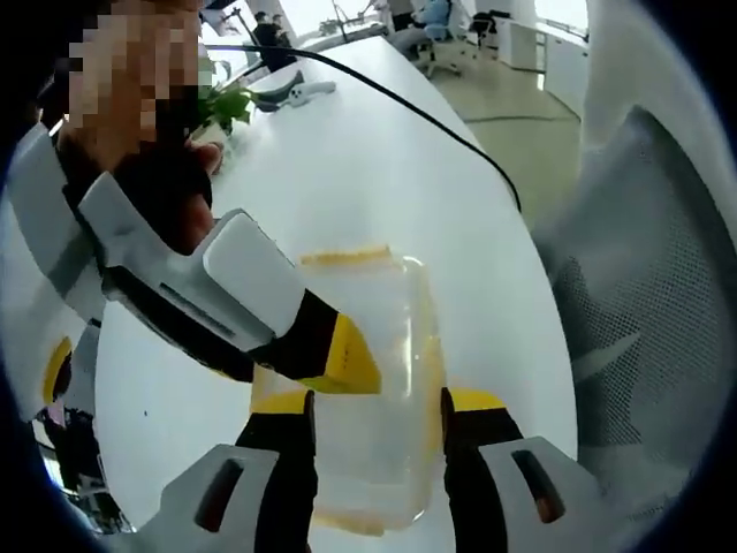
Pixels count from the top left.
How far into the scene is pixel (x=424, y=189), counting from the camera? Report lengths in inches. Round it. 10 in
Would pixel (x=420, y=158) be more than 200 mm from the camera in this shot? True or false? true
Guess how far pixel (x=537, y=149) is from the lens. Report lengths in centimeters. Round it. 127 cm
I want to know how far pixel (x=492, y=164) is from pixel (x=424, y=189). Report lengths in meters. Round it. 0.10 m
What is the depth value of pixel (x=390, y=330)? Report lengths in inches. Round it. 8 in
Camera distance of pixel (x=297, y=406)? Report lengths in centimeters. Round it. 9 cm
